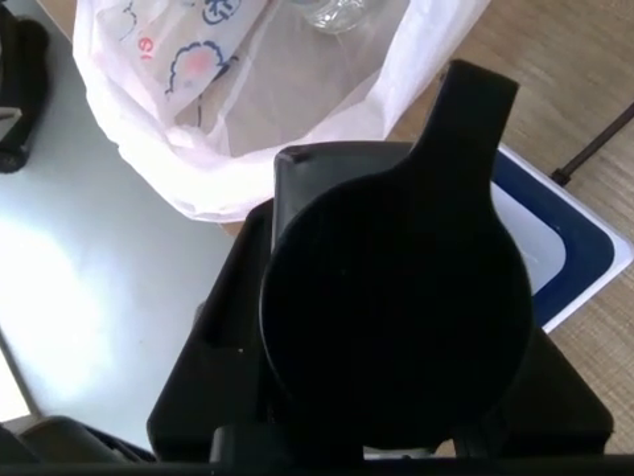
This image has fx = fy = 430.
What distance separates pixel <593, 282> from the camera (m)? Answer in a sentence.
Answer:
Pixel <593, 282> appears at a camera distance of 0.171m.
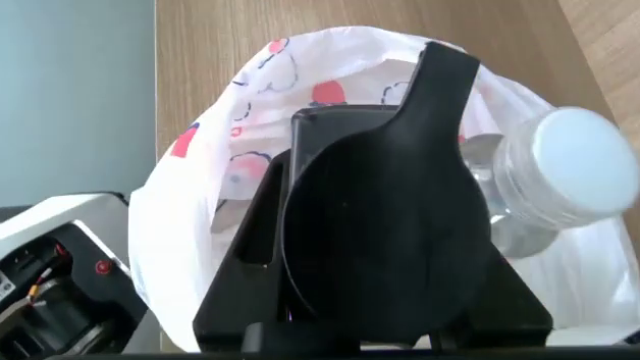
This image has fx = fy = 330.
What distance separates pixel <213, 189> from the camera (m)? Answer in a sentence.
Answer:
Pixel <213, 189> appears at a camera distance of 0.214m.
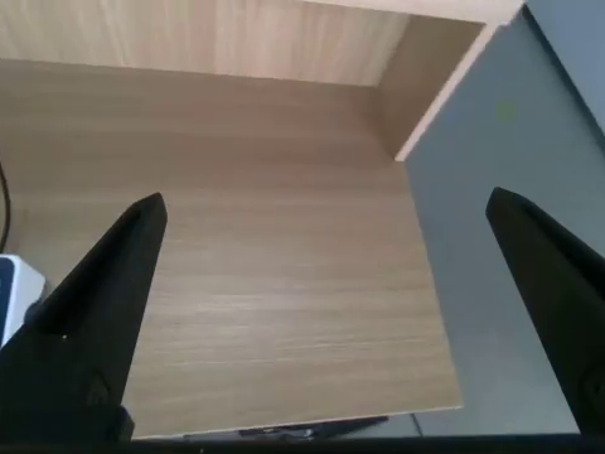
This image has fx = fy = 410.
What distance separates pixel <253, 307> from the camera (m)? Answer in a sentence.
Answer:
Pixel <253, 307> appears at a camera distance of 0.468m.
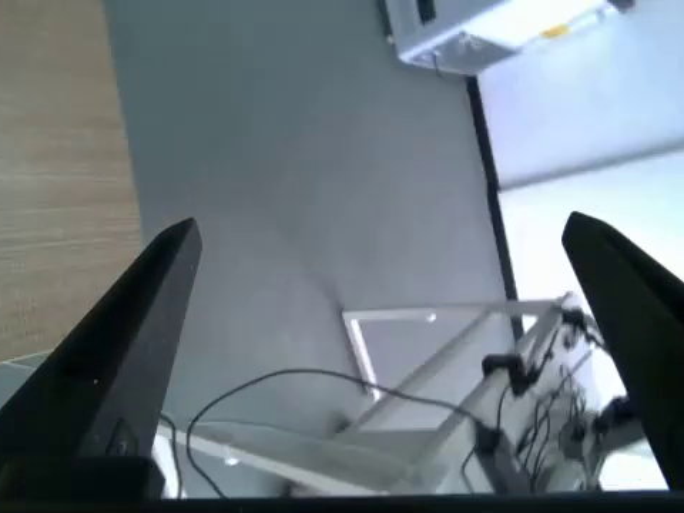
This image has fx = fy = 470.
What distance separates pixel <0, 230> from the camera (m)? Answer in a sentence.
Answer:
Pixel <0, 230> appears at a camera distance of 0.334m.
